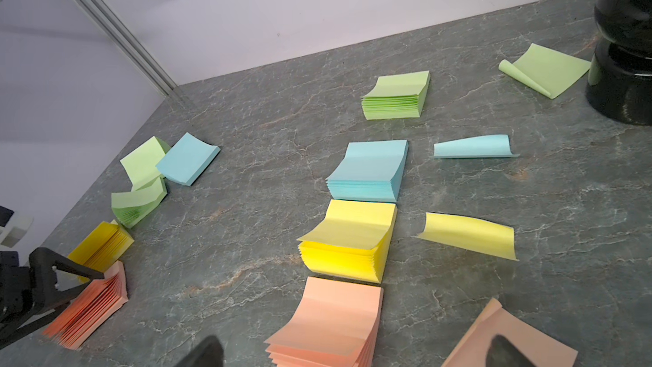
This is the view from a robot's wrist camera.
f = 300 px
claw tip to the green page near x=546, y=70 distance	38.4 cm.
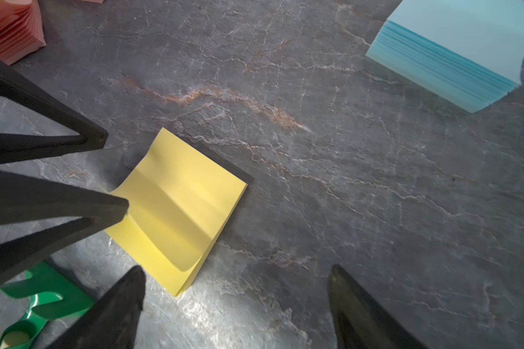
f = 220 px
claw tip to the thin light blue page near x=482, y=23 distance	21.5 cm.
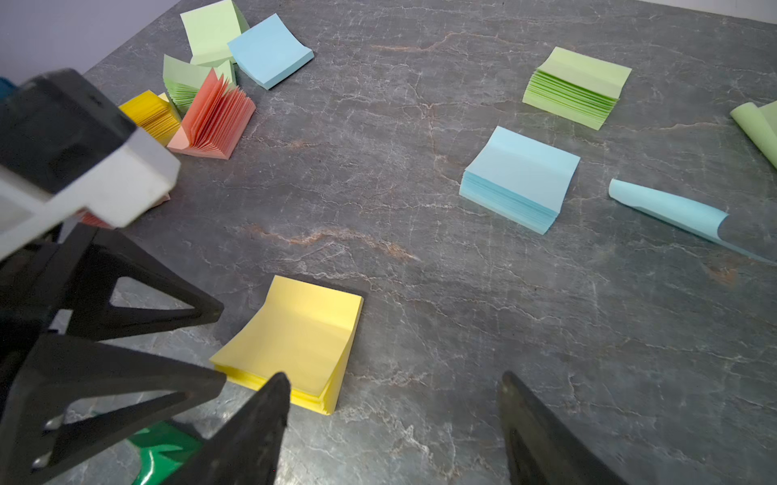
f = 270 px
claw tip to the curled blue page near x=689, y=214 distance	26.5 cm.
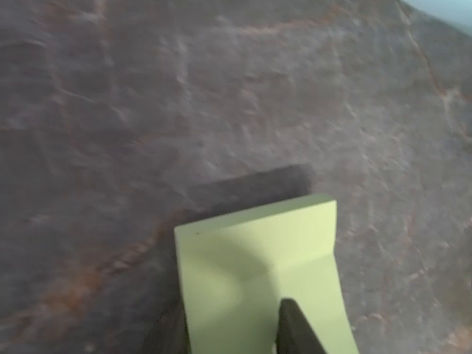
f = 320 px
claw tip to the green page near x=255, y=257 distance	2.0 cm.
